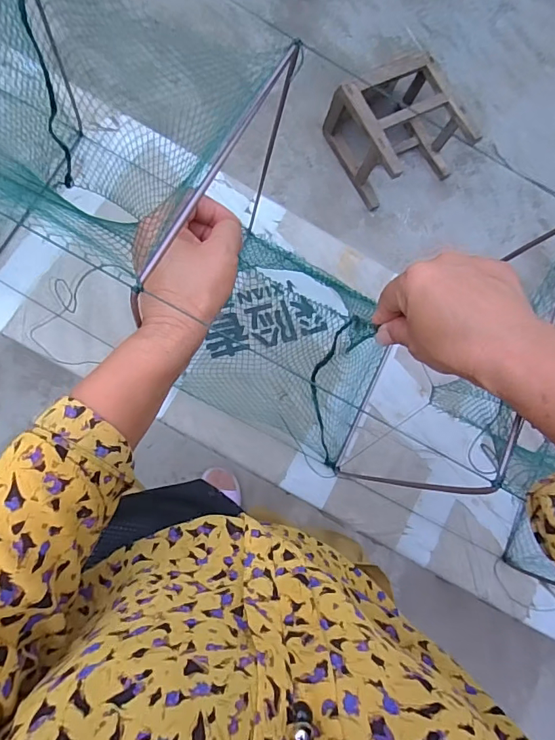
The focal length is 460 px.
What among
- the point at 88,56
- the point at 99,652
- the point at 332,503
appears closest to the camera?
the point at 99,652

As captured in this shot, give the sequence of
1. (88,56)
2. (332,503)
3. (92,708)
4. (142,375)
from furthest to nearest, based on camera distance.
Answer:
(88,56) → (332,503) → (142,375) → (92,708)

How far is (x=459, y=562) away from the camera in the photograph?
0.525 m

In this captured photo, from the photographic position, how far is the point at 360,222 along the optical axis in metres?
1.344

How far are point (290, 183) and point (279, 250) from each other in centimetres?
84.7

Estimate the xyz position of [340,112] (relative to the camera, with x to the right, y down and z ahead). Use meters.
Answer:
(0.169, -0.696, 1.249)

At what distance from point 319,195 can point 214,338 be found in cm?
93.5

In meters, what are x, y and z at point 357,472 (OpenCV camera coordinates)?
(0.091, 0.115, 0.521)

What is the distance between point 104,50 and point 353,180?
30.53 inches

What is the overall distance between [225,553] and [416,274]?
22.0cm

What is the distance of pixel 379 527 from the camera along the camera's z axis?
1.701 feet

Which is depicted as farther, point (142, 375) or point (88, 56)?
point (88, 56)

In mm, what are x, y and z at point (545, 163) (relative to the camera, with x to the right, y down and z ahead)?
(841, -649, 1449)

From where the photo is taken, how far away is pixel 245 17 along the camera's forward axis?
4.548 ft

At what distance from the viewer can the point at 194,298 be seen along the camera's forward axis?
282 millimetres

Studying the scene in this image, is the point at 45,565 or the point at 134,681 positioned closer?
the point at 134,681

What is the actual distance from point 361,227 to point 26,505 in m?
1.281

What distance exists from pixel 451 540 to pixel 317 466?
0.175 metres

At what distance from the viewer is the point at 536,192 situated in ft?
4.640

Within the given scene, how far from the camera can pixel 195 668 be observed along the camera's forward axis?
19.7cm

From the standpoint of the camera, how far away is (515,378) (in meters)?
0.240

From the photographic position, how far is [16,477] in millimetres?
223

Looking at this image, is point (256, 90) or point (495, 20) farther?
point (495, 20)
